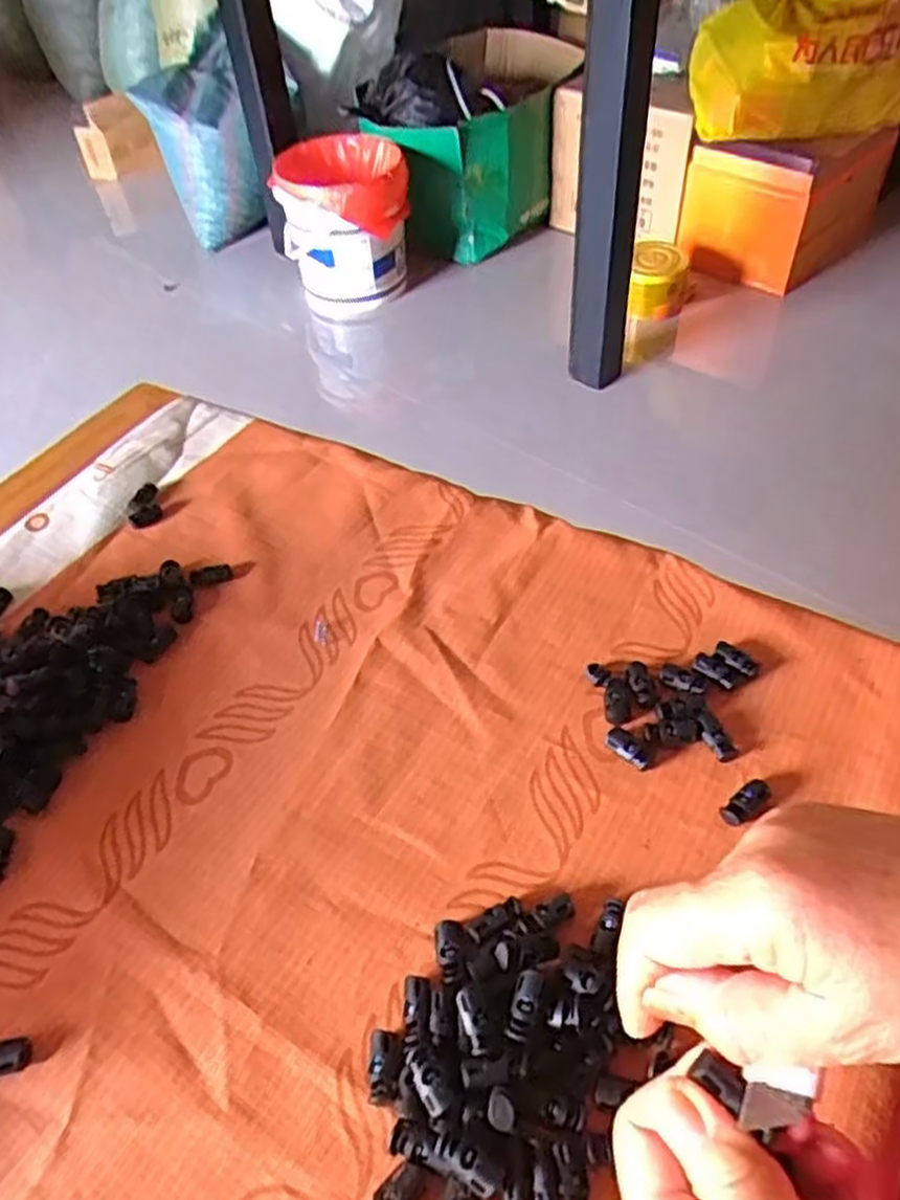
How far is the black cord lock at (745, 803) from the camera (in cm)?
42.0
